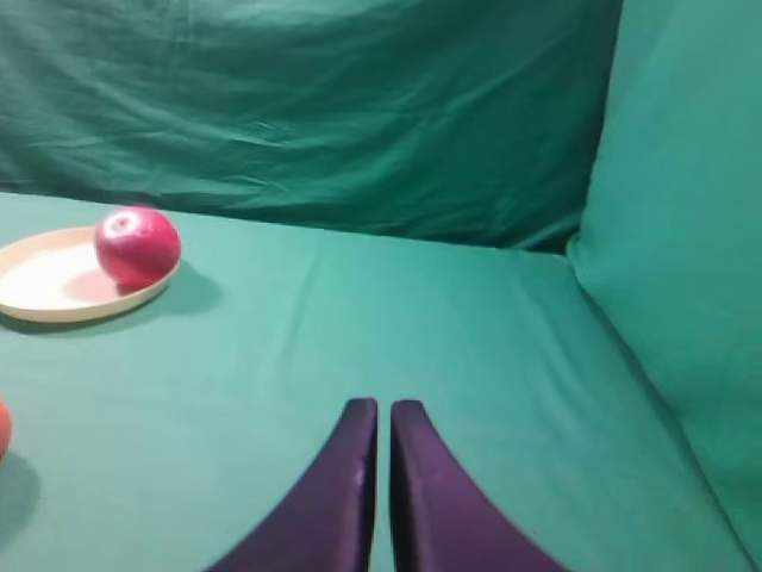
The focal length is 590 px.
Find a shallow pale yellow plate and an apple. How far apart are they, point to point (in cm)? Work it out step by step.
Shallow pale yellow plate: at (54, 283), depth ≈ 59.5 cm
Apple: at (136, 238), depth ≈ 55.9 cm
Offset in the image plane ≈ 10.5 cm
Depth offset = 59.5 − 55.9 = 3.6 cm
Straight-line distance = √(offset in the image plane² + depth offset²) = √(10.5² + 3.6²) = 11.1 cm
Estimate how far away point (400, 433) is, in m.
0.100
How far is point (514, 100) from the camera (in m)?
0.706
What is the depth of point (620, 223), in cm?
59.7
